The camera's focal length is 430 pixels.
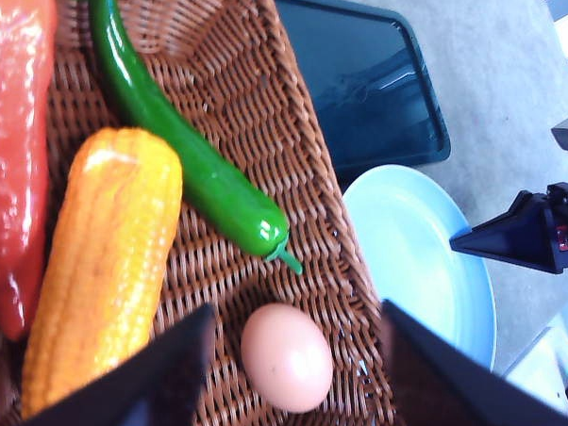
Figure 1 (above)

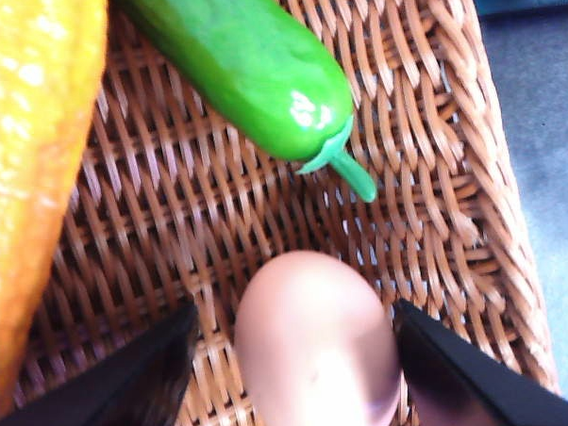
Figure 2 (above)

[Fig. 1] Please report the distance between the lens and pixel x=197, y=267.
~23.9 cm
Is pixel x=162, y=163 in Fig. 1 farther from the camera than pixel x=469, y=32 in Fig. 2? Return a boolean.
True
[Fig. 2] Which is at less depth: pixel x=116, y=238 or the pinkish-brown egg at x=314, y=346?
The pinkish-brown egg at x=314, y=346
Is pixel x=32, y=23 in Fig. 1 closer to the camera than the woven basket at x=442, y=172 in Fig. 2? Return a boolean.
False
